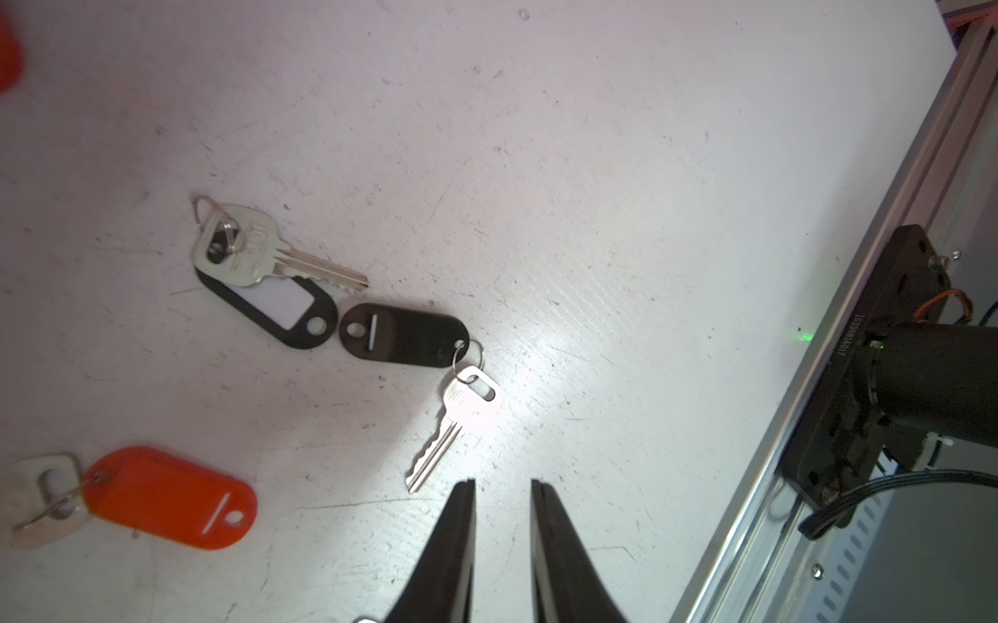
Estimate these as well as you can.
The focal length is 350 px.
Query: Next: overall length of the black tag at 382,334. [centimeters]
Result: 5.0 cm
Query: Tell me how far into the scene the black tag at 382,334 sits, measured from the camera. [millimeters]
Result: 135 mm
